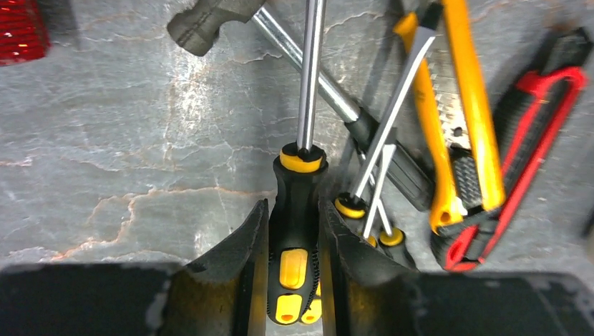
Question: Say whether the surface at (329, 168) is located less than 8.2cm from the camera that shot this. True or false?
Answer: False

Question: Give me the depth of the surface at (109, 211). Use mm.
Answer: Its depth is about 175mm.

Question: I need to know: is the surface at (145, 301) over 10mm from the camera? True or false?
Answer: True

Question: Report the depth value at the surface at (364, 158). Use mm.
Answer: It's about 155mm away.

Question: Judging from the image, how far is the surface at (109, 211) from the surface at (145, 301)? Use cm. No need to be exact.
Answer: My estimate is 17cm.

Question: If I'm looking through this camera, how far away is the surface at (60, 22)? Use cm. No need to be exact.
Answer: It's roughly 13cm from the lens.

